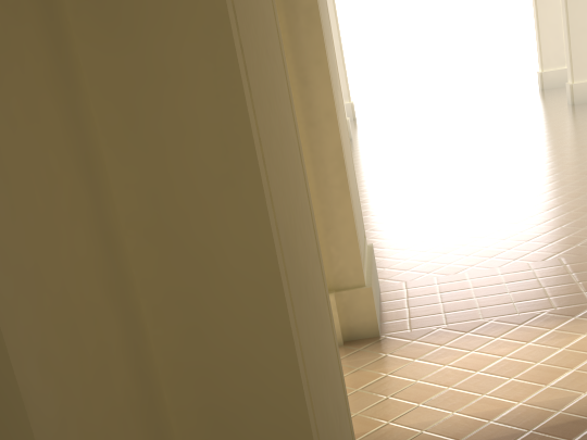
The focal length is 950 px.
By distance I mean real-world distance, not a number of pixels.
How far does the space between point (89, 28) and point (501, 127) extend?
52.8 ft

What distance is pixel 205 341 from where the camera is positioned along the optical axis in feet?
10.0

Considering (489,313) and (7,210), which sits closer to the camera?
(7,210)

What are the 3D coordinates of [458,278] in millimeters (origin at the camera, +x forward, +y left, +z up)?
(8866, -1545, -545)

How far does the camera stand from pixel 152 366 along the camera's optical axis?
120 inches

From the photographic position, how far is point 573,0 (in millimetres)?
19358

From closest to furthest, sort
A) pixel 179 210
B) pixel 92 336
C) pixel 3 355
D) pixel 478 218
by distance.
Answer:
1. pixel 3 355
2. pixel 92 336
3. pixel 179 210
4. pixel 478 218

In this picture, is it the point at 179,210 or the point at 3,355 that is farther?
the point at 179,210

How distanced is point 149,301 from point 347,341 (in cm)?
477

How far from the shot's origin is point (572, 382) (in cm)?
602

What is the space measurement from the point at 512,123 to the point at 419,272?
1005 centimetres

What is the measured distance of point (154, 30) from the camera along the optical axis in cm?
287

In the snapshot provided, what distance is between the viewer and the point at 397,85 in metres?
32.3

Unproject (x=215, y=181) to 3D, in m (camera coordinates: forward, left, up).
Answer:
(2.95, 0.23, 0.11)

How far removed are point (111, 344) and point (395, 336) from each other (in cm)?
510

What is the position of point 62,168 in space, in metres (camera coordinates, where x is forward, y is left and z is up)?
(2.59, 0.60, 0.13)

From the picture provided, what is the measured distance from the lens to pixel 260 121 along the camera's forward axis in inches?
123

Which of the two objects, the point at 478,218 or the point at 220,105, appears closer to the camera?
the point at 220,105

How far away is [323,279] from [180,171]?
1514mm

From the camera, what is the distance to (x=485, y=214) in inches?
445

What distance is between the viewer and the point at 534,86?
970 inches

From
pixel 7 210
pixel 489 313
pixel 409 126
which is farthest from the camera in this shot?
pixel 409 126

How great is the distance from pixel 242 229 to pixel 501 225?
8.04 m
